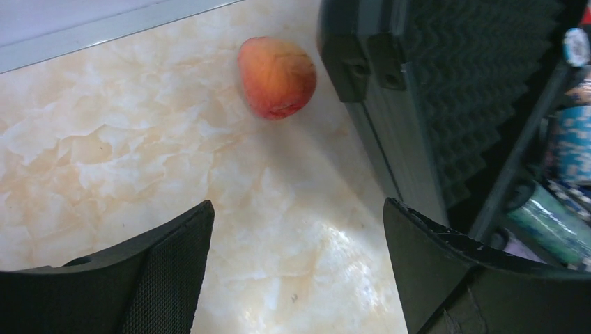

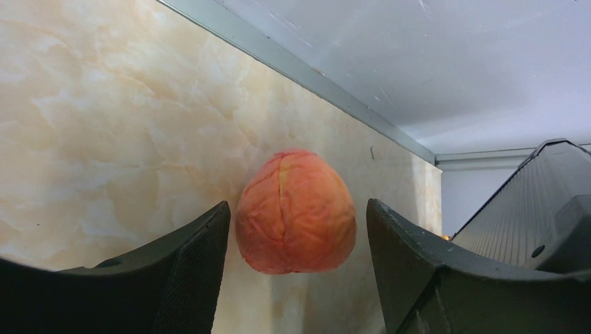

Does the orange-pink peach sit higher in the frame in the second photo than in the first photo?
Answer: no
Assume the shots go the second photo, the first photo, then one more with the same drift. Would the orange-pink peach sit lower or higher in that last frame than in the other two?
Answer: higher
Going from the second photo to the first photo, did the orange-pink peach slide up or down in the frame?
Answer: up
